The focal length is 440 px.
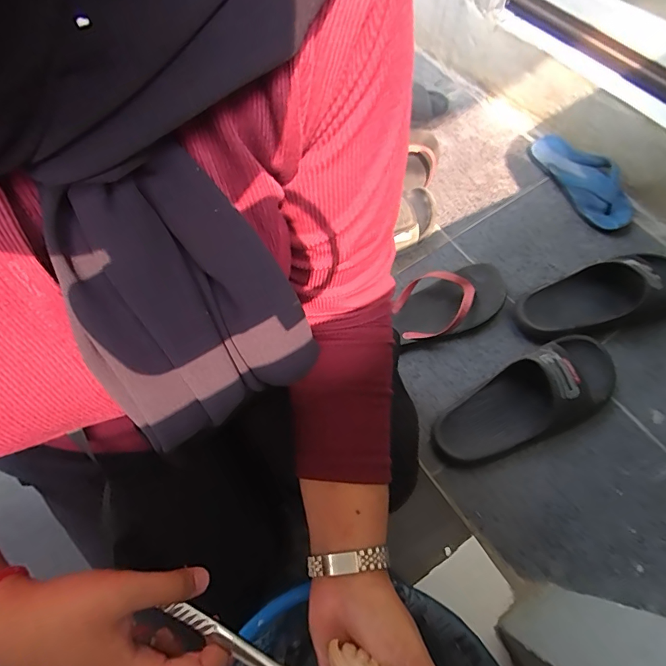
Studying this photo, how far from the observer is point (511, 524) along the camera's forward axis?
1.913 ft

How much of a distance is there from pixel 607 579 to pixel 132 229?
67.1cm

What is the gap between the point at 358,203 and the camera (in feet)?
0.807

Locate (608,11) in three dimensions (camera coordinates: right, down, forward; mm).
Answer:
(462, -539, 730)

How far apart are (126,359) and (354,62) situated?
0.163 metres

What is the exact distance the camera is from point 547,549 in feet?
1.876

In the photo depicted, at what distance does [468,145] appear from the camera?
2.906 ft

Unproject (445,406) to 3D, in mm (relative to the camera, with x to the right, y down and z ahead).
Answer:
(172, 112, 662)

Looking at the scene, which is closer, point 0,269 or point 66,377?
point 0,269

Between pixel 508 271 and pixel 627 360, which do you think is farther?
pixel 508 271

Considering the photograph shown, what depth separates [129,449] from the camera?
0.378 m

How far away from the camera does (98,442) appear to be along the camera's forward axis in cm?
35.8

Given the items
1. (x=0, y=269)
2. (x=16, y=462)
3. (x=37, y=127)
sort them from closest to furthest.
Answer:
1. (x=37, y=127)
2. (x=0, y=269)
3. (x=16, y=462)

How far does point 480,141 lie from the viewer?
2.910 ft

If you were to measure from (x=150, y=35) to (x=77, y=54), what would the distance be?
0.82 inches

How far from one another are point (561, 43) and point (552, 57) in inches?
0.95

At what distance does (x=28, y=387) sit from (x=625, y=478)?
69.7 centimetres

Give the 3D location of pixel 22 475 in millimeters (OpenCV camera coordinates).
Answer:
(-296, 136, 415)

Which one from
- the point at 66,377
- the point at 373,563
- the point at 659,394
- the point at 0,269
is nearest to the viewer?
the point at 0,269

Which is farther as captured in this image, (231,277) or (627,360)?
(627,360)

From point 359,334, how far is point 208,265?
16.7 cm

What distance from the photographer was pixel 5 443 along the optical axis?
0.227 meters

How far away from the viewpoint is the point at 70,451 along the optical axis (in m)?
0.386
